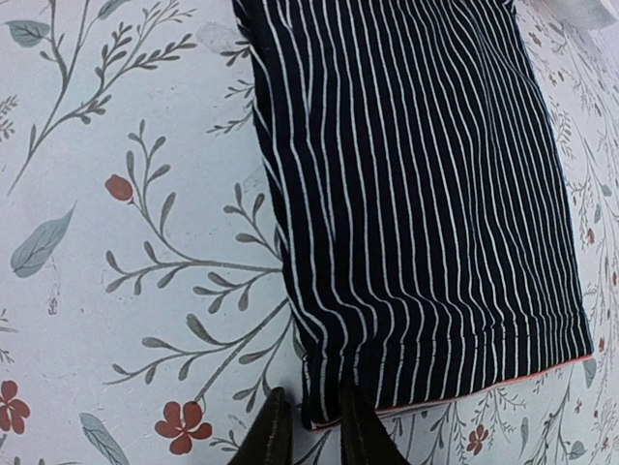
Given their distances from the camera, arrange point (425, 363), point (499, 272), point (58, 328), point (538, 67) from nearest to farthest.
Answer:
point (58, 328) < point (425, 363) < point (499, 272) < point (538, 67)

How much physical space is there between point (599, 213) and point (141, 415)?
29.6 cm

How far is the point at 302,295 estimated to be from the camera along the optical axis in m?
0.102

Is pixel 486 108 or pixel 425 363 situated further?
pixel 486 108

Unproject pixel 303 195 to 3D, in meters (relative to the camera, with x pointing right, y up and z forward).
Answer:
(-0.003, 0.011, 0.106)

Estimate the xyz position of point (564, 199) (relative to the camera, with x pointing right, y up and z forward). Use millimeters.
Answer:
(142, 18, 148)

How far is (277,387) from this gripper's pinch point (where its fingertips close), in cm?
1.3

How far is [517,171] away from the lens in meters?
0.141

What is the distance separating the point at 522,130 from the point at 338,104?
0.111 m

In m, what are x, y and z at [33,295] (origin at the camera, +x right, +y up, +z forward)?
(-0.088, -0.021, 0.078)

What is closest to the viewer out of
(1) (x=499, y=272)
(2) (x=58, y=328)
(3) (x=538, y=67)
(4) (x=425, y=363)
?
(2) (x=58, y=328)

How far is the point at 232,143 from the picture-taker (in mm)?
108

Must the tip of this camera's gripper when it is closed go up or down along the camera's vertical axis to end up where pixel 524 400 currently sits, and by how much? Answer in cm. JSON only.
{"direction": "down", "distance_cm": 3.3}

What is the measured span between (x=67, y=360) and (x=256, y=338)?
0.063 metres

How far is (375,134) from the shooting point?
120 mm

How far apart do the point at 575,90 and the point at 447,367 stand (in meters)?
0.283

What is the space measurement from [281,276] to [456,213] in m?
0.073

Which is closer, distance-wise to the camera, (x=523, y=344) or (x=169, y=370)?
(x=169, y=370)

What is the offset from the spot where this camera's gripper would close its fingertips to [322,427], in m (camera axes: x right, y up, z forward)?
(0.002, -0.011, 0.000)

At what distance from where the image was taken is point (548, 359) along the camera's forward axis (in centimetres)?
11.5

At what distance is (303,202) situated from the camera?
0.347 feet

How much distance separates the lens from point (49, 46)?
0.299 feet

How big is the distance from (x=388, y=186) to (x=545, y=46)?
9.98 inches

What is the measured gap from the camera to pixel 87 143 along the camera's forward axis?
92 millimetres

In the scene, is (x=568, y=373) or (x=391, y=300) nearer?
(x=391, y=300)

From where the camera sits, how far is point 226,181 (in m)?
0.105

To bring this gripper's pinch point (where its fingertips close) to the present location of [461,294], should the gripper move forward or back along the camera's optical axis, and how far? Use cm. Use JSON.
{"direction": "forward", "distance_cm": 2.2}
